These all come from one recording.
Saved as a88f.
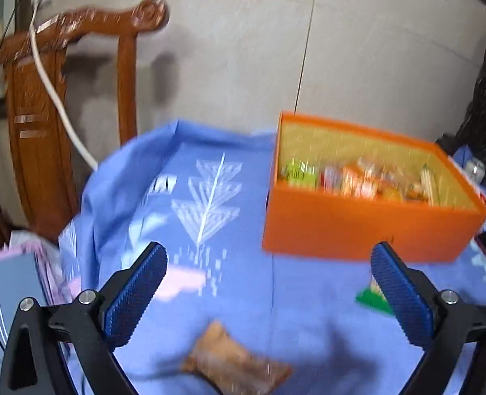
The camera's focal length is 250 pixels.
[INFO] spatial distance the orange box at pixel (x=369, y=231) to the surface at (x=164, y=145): 37.6 cm
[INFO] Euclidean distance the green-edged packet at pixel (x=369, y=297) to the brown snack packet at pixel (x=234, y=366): 17.6 cm
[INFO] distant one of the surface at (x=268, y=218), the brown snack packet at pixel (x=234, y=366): The surface at (x=268, y=218)
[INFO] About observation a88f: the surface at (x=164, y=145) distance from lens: 45.0 cm
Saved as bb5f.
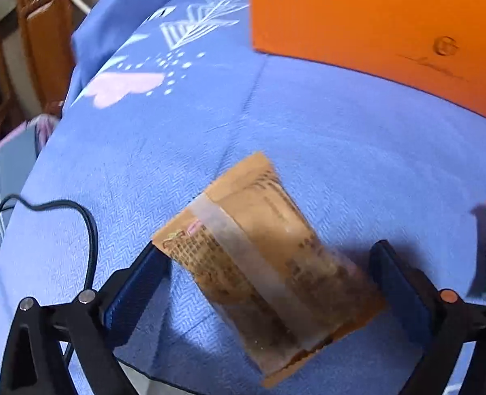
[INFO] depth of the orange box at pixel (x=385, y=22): 12.5 cm
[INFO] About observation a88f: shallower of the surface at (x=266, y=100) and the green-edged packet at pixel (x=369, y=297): The green-edged packet at pixel (x=369, y=297)
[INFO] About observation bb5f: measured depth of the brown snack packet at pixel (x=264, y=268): 9.1 cm
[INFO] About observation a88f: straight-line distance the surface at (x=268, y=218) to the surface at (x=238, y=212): 10.7 cm
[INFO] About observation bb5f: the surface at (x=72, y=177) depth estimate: 14.8 cm
